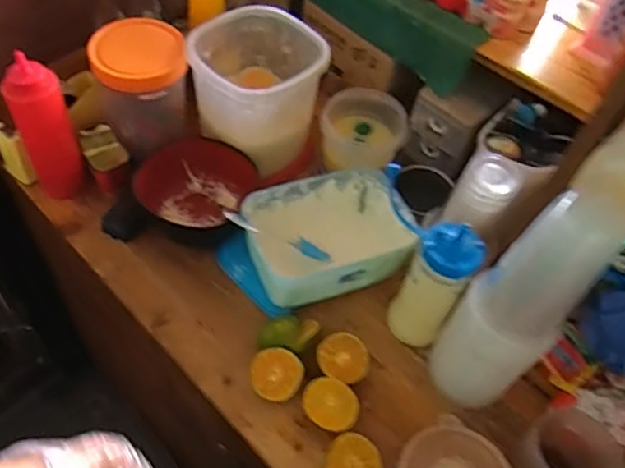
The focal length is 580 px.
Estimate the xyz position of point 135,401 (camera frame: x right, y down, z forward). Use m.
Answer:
(-0.399, 0.377, 1.285)

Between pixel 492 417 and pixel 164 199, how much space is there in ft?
1.625

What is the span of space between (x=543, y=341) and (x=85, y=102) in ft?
2.230

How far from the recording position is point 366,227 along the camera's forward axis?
0.855 metres

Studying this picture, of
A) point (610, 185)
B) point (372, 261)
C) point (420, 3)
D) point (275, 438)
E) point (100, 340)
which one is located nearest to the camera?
point (610, 185)

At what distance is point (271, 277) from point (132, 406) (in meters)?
0.768

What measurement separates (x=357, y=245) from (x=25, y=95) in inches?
19.41

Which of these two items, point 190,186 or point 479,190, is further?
point 190,186

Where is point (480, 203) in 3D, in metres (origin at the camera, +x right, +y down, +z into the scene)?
(0.182, -0.034, 0.655)

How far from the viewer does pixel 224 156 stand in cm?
83.1

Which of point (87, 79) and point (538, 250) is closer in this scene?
point (538, 250)

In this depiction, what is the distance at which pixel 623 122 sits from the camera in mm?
474

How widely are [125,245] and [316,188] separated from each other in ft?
0.893

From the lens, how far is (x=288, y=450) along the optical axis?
63.2 centimetres

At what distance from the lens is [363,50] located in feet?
2.970

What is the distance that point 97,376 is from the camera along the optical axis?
4.280 feet

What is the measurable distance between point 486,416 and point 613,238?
300mm

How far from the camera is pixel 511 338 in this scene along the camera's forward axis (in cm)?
59.4

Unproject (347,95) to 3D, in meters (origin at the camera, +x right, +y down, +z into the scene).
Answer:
(0.050, -0.203, 0.862)

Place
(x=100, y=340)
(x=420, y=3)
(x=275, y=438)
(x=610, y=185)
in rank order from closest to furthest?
1. (x=610, y=185)
2. (x=275, y=438)
3. (x=420, y=3)
4. (x=100, y=340)

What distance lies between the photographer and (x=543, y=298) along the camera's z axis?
1.745 ft

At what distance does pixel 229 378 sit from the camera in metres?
0.685

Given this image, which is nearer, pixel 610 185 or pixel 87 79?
pixel 610 185
